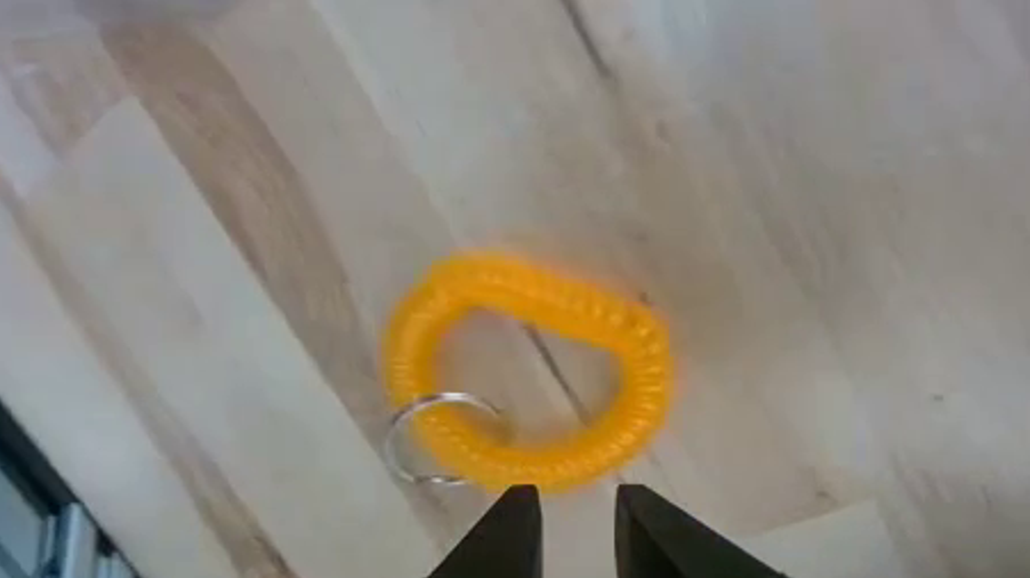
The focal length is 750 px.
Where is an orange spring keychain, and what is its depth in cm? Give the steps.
Position in the image: (480, 279)
Endpoints: (387, 370), (672, 370)
Size in pixels = 672 − 387 = 285 px
Real size ≈ 5.8 cm
Distance from the camera = focal length × real size / size in pixels = 750 × 5.8 / 285 = 15.3 cm
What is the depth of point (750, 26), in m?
0.111
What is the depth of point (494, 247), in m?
0.139
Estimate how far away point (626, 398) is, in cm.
14.2
